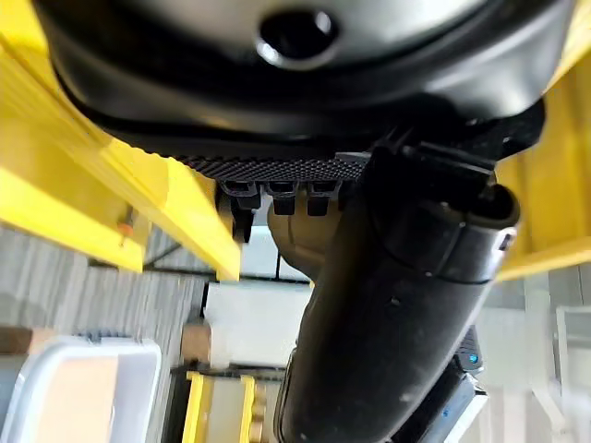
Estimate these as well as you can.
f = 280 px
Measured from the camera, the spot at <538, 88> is 4.9 centimeters away.
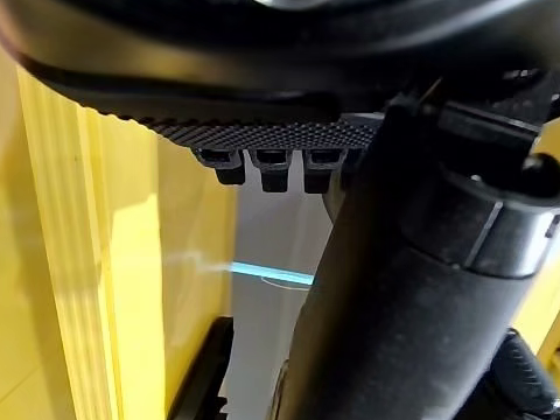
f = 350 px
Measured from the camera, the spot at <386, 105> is 6.2 centimeters away.
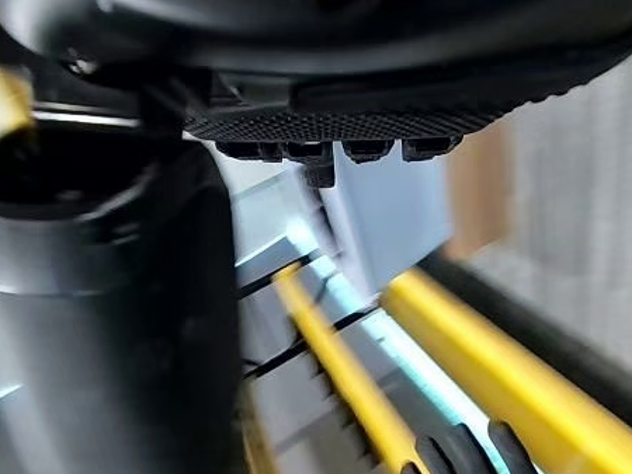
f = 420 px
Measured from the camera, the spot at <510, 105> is 6.8 centimeters away.
